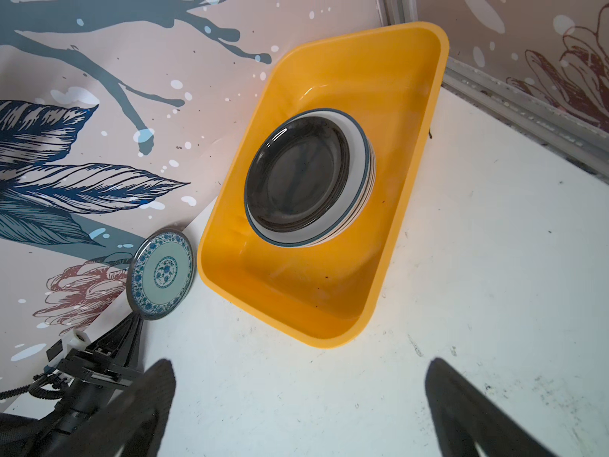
The longest side of the shallow yellow-orange plastic bin is approximately 34.9 cm.
The distance from the camera to the round teal plate at (x=161, y=275) is 47.0 cm.
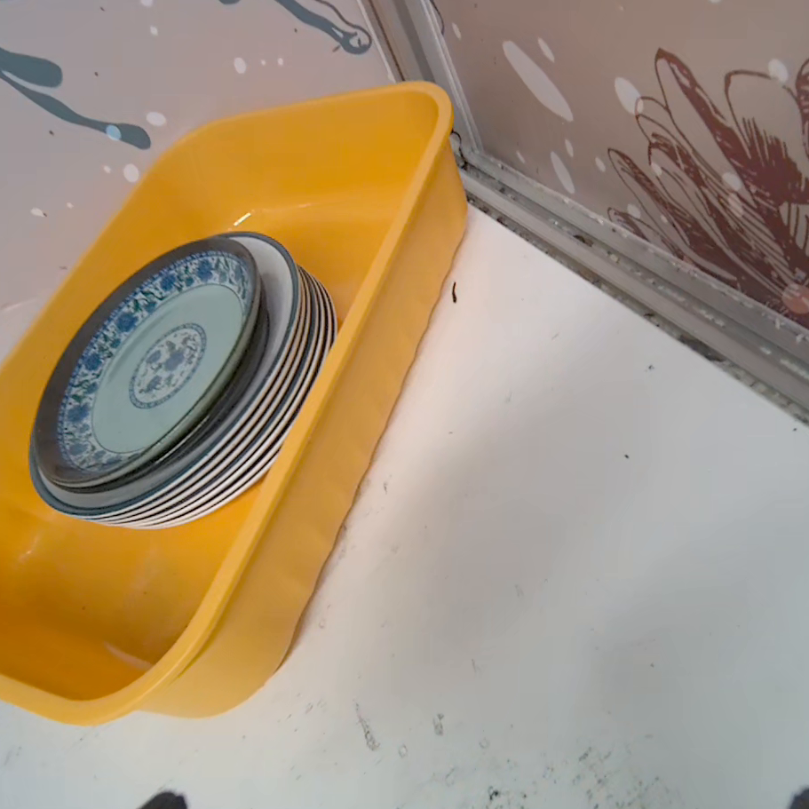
The distance from the camera to the shallow yellow-orange plastic bin is 33.1 cm.
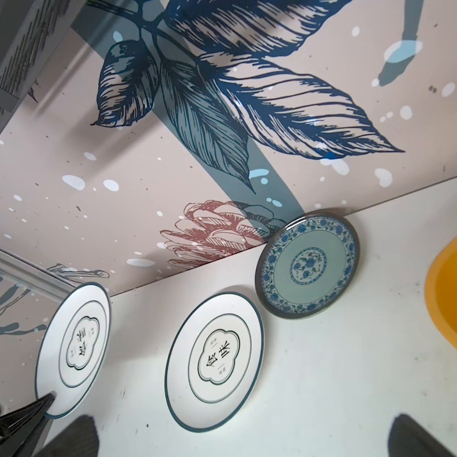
The distance from the camera to the teal plate at (x=311, y=254) is 40.8 cm.
